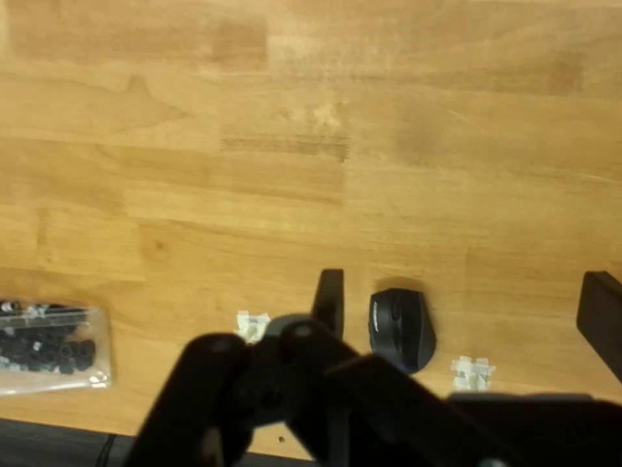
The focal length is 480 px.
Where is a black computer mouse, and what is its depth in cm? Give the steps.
Location: (402, 333)
Opposite edges: (370, 340), (430, 322)
Size in pixels = √((430 - 370)² + (340 - 322)²) = 63 px
Physical size ≈ 6.7 cm
Depth = focal length × physical size / size in pixels = 480 × 6.7 / 63 = 51.0 cm
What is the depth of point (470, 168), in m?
0.47
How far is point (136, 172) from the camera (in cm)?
51.3
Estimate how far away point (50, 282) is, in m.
0.57
